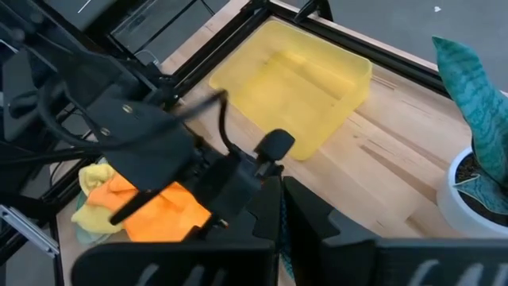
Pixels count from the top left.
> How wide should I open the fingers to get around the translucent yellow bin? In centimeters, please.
19.1cm
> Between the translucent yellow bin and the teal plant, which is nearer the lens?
the teal plant
